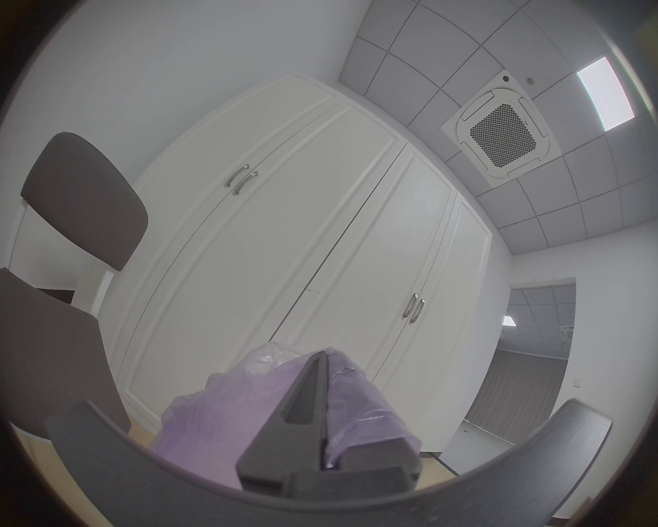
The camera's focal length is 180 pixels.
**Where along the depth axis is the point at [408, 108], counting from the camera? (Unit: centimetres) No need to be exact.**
138 centimetres.

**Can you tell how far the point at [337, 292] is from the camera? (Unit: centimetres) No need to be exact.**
58 centimetres.

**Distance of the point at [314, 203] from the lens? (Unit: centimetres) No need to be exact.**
60 centimetres.

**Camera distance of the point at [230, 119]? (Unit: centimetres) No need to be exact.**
56 centimetres.

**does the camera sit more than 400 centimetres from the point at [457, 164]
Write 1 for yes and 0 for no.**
0

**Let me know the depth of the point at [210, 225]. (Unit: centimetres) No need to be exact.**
50 centimetres.

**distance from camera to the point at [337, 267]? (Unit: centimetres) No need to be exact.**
59 centimetres.

